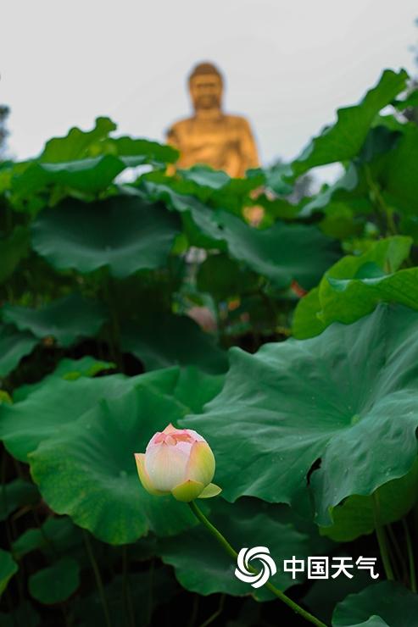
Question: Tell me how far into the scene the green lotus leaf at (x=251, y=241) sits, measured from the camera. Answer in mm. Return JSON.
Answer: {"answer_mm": 2460}

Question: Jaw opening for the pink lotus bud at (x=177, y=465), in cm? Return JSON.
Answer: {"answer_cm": 8.1}

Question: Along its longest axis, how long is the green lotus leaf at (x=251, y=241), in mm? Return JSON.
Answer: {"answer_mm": 415}

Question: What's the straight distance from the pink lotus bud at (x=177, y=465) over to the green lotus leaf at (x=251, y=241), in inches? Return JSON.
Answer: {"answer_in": 46.1}

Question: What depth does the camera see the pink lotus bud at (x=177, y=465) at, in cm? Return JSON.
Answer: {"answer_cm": 134.2}

